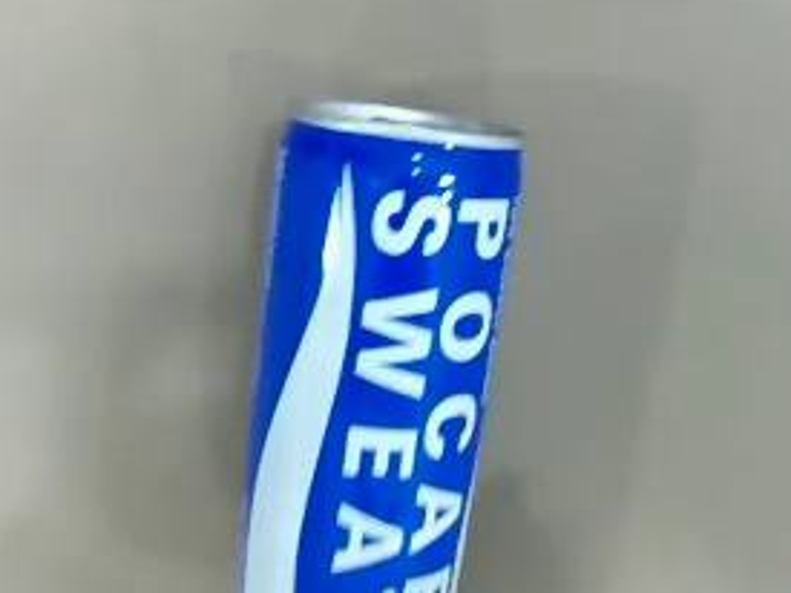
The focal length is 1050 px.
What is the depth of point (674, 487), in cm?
26.1
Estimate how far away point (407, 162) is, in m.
0.194
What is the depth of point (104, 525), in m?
0.271
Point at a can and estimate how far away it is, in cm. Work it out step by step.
Position in the image: (366, 415)
Edges: (253, 396), (481, 425)
Size in pixels = √((481 − 253)² + (425 − 396)²) = 230 px
Physical size ≈ 4.8 cm
Distance from the camera = focal length × physical size ÷ size in pixels = 1050 × 4.8 ÷ 230 = 21.9 cm
